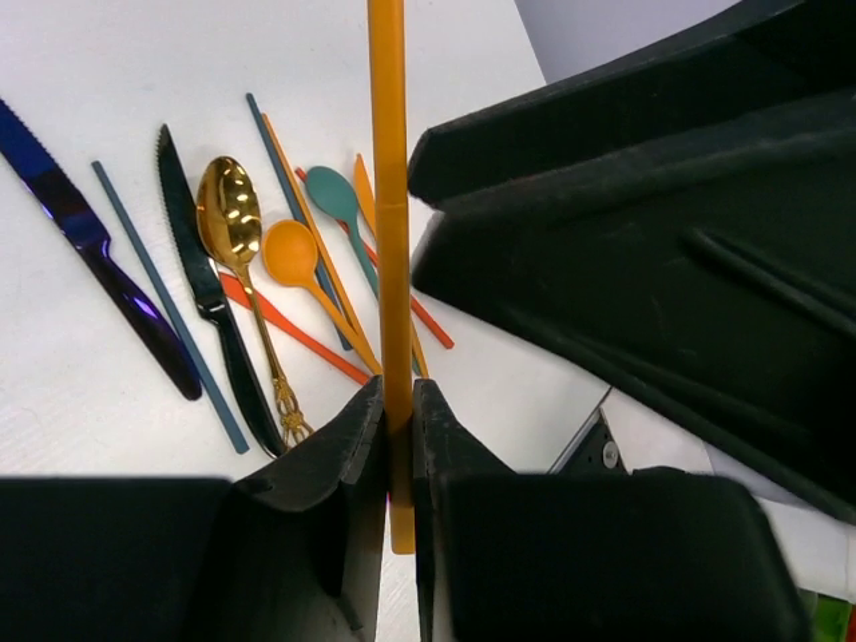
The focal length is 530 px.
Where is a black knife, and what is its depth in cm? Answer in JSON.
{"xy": [211, 306], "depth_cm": 31.6}
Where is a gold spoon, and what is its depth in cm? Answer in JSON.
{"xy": [228, 203], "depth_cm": 30.4}
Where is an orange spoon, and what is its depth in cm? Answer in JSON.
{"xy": [289, 248], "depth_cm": 34.3}
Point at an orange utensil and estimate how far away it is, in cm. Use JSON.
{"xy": [233, 288], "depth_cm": 32.6}
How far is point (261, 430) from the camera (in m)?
0.329
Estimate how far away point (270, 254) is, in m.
0.336
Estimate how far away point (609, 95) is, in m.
0.091
